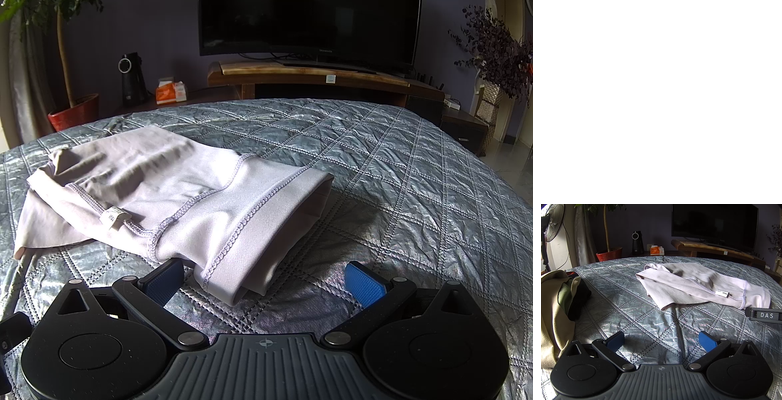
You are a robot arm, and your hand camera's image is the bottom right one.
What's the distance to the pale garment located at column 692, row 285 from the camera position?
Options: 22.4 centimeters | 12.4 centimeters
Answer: 22.4 centimeters
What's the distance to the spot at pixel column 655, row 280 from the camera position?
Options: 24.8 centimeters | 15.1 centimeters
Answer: 24.8 centimeters
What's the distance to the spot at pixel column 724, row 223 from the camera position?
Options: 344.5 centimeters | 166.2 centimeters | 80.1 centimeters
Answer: 80.1 centimeters
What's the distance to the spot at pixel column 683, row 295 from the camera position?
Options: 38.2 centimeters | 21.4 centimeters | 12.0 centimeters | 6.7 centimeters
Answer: 21.4 centimeters
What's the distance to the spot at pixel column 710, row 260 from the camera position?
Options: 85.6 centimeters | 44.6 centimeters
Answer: 44.6 centimeters
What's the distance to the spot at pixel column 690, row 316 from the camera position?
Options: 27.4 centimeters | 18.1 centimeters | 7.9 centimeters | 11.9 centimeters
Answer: 18.1 centimeters
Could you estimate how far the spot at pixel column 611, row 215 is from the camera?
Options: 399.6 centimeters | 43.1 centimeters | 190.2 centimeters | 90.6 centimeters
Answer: 90.6 centimeters
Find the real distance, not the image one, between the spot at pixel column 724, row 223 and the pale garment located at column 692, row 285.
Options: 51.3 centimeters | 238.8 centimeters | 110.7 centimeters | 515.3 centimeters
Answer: 110.7 centimeters
